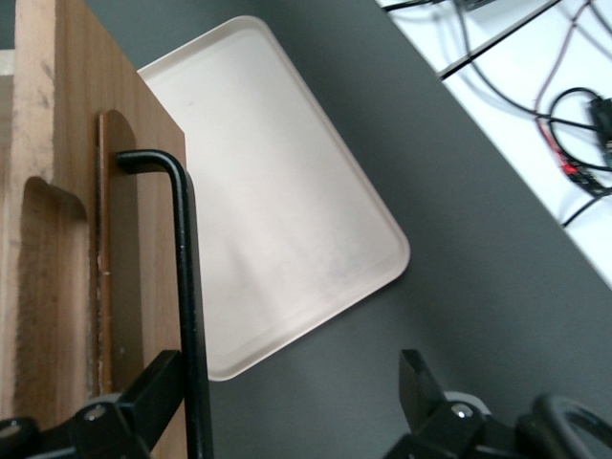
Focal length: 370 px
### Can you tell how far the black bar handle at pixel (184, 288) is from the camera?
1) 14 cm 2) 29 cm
1

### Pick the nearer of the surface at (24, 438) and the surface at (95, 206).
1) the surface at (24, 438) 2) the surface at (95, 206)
1

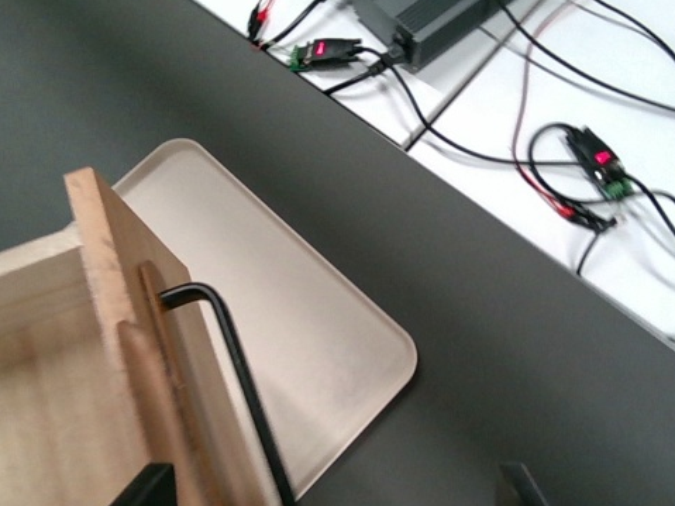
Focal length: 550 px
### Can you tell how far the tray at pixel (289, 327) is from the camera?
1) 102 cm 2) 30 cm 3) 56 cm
3

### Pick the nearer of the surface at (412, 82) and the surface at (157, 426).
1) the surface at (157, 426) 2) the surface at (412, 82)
1

